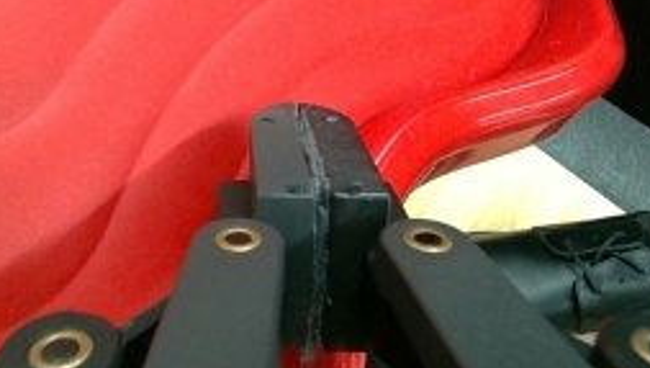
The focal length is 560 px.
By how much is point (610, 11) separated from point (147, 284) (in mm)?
149

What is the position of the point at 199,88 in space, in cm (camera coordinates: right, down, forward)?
(-2.4, -1.8, 10.4)

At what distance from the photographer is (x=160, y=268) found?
96mm

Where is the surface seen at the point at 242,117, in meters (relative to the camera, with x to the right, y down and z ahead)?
(-0.016, -0.012, 0.103)

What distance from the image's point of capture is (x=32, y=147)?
85 millimetres

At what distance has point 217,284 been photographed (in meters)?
0.062

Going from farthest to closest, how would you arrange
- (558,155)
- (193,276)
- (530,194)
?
(558,155), (530,194), (193,276)

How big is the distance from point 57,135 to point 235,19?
43 millimetres

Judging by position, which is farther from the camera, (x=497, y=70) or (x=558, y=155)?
(x=558, y=155)

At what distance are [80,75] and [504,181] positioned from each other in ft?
1.735

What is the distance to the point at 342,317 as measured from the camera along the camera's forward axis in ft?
0.278

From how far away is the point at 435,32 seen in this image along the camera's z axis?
0.148 m

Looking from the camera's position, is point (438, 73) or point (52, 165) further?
point (438, 73)

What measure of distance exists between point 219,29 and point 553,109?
3.37 inches

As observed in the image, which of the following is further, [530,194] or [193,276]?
[530,194]

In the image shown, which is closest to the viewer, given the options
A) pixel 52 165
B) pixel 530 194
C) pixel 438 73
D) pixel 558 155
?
pixel 52 165

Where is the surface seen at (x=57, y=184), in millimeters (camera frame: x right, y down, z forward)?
(-44, 0, 87)

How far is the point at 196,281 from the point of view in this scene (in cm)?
6.2

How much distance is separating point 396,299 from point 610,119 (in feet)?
5.742

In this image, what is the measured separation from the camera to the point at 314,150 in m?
0.088

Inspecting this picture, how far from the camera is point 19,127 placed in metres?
0.084

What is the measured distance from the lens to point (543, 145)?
1.502m
